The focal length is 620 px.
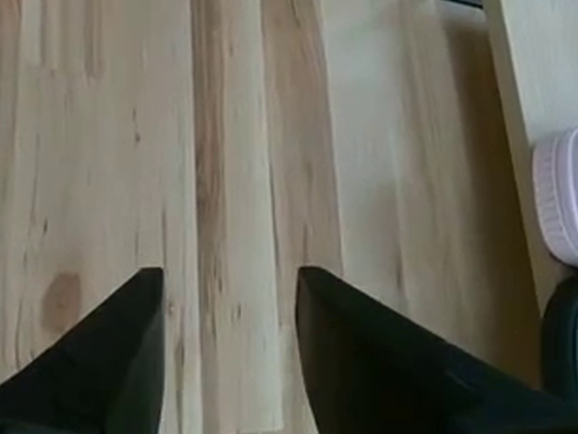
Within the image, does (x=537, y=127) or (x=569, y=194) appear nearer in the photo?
(x=569, y=194)

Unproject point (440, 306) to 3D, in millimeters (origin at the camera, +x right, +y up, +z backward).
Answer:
(85, -51, -380)

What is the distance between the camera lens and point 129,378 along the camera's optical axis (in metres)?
0.067

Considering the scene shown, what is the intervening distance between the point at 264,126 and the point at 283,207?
45 millimetres

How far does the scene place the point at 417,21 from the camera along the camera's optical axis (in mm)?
419

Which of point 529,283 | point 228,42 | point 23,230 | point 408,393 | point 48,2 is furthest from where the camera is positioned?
point 529,283

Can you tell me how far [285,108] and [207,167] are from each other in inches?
2.49

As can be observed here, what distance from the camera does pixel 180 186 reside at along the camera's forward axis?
0.294 meters

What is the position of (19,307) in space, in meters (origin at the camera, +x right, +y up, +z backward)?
(-0.110, -0.038, -0.239)

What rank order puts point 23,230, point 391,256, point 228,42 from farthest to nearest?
point 391,256, point 228,42, point 23,230

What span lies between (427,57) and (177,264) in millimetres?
230

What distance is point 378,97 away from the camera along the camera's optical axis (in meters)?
0.384

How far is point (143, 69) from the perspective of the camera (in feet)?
0.963

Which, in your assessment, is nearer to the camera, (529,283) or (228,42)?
(228,42)

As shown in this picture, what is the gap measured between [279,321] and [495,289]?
0.538 ft

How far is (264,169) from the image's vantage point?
1.065 ft

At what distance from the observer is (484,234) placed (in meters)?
0.414

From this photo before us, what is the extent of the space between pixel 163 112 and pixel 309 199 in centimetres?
9.3

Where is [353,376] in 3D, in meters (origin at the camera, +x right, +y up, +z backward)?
(0.008, -0.020, -0.082)

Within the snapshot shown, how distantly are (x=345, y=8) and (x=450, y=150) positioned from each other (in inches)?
4.40

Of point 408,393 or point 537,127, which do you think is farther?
point 537,127

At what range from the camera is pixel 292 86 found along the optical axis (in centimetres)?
34.7

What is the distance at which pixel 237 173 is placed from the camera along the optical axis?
1.032ft
